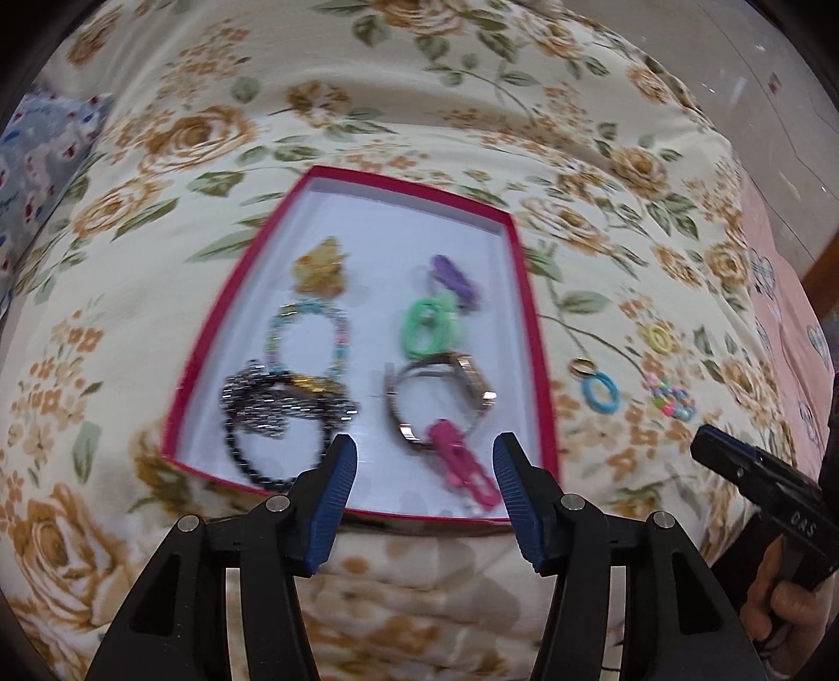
**Do you see a purple clip anywhere? (Y/N)**
Y.

**Where in the image can you see a watch?**
(436, 397)

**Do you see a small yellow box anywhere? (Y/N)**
N.

**At which pixel can you see the red box, and how far away, in centimeters?**
(530, 314), 23.7 centimeters

